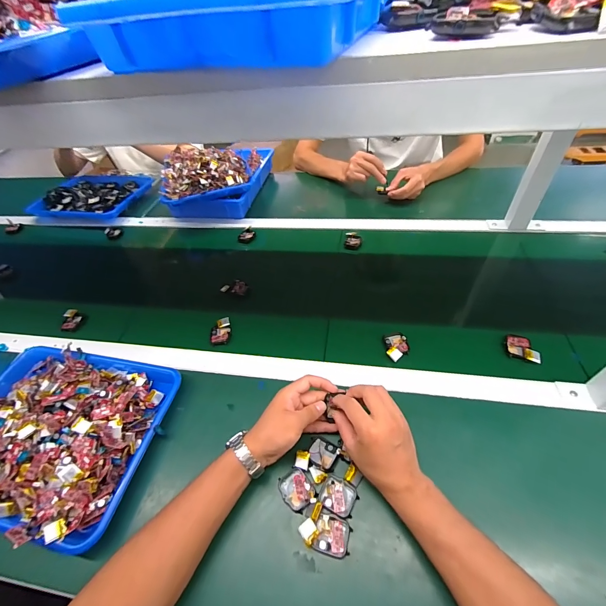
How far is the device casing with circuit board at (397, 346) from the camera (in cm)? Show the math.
Endpoints: (391, 334), (397, 362)
Real span ≈ 4.9 cm
Apparent span = sqrt((397 - 391)^2 + (362 - 334)^2) = 29 px
Focal length ≈ 310 px
Depth = focal length * real span / apparent span = 310 * 4.9 / 29 = 52.4 cm
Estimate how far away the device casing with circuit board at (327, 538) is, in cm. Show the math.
Endpoints: (299, 526), (347, 546)
Real span ≈ 6.3 cm
Apparent span = sqrt((347 - 299)^2 + (546 - 526)^2) = 52 px
Depth = focal length * real span / apparent span = 310 * 6.3 / 52 = 37.6 cm
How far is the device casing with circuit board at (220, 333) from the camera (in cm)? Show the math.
Endpoints: (220, 318), (220, 345)
Real span ≈ 5.2 cm
Apparent span = 345 - 318 = 27 px
Depth = focal length * real span / apparent span = 310 * 5.2 / 27 = 59.7 cm
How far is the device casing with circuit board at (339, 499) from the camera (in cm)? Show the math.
Endpoints: (321, 486), (353, 505)
Real span ≈ 4.9 cm
Apparent span = sqrt((353 - 321)^2 + (505 - 486)^2) = 37 px
Depth = focal length * real span / apparent span = 310 * 4.9 / 37 = 41.1 cm
